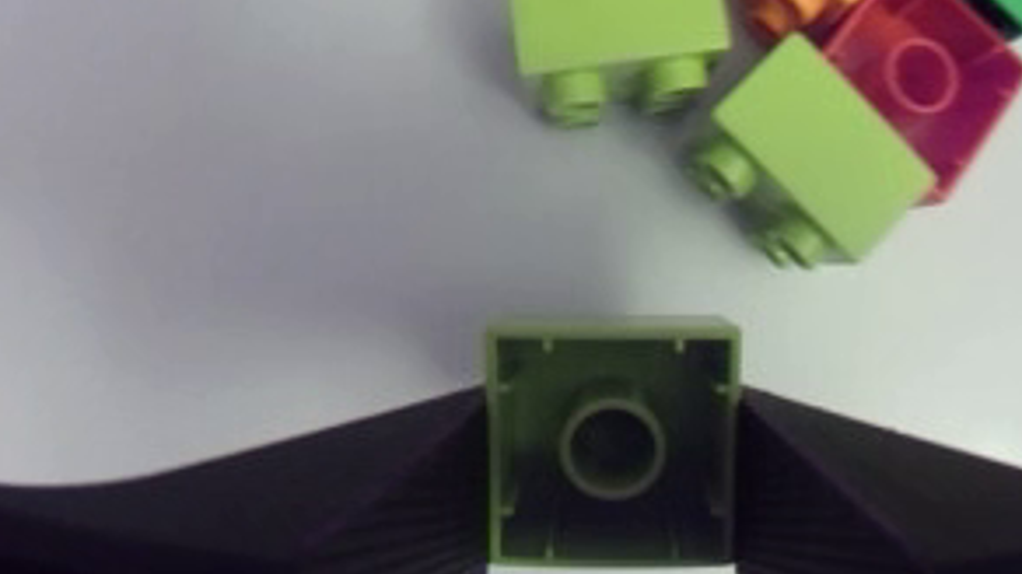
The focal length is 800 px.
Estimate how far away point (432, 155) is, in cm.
14.4
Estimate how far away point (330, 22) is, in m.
0.146
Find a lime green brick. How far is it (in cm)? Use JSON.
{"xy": [799, 152], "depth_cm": 11.6}
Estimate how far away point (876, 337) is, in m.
0.144
